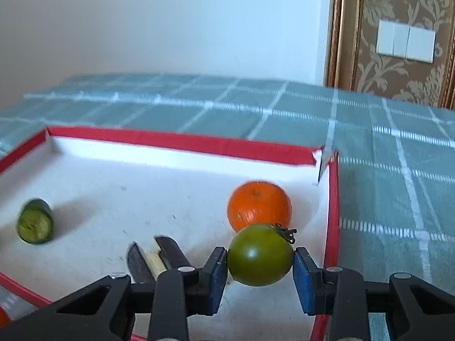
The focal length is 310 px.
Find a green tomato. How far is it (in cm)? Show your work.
Location: (259, 253)
Opposite edges: (260, 223), (260, 285)
Size in pixels = 285 - 223 = 62 px
Physical size ≈ 2.7 cm
Depth = focal length · physical size / size in pixels = 310 · 2.7 / 62 = 13.5 cm
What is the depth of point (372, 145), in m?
0.351
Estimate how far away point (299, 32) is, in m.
0.755
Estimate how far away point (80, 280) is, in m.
0.171
